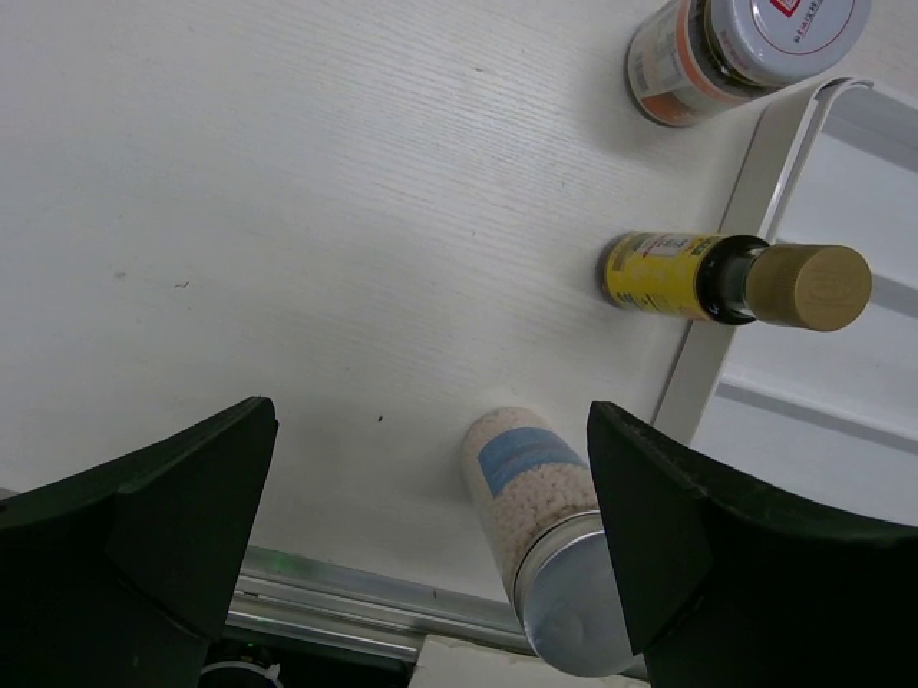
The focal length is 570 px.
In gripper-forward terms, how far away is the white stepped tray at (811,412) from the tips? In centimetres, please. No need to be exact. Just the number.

11

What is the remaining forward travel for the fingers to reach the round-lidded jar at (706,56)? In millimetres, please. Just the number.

165

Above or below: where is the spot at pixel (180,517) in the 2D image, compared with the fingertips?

below

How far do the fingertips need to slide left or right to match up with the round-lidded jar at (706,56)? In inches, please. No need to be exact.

4 right

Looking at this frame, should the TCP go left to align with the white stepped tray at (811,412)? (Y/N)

N

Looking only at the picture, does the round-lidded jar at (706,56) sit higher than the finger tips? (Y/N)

Y

